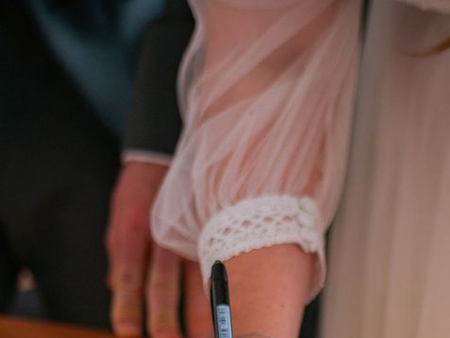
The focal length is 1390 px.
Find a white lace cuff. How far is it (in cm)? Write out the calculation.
Location: (264, 231)
Edge pixels: (200, 235), (322, 227)
Apparent size = √((322 − 200)² + (235 − 227)²) = 122 px
Actual size ≈ 9.5 cm
Depth = focal length × actual size ÷ apparent size = 1390 × 9.5 ÷ 122 = 108.2 cm
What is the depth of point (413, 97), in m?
1.196
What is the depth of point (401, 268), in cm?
123.0
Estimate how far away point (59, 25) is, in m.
1.546
